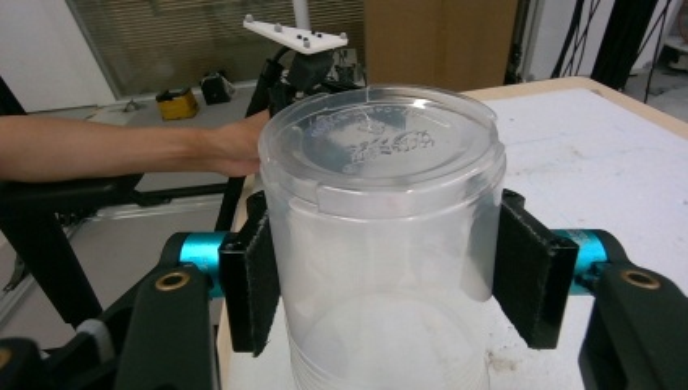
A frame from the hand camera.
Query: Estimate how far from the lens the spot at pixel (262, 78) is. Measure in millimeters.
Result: 342 millimeters
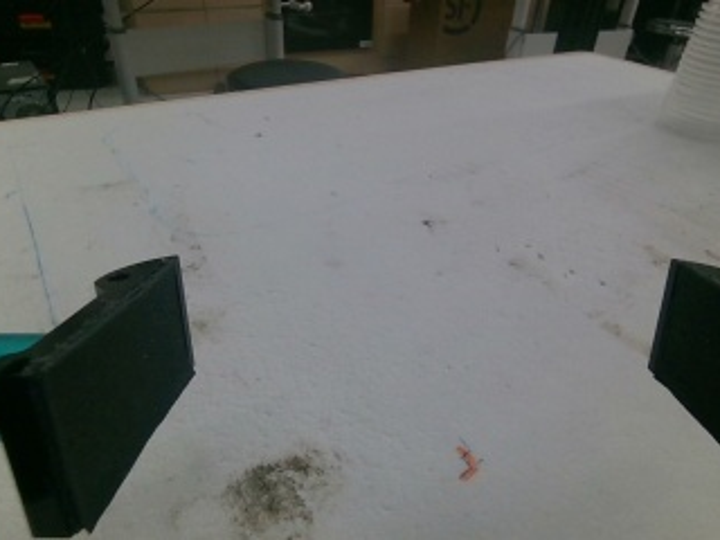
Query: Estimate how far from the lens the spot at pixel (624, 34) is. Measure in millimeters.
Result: 2319 millimeters
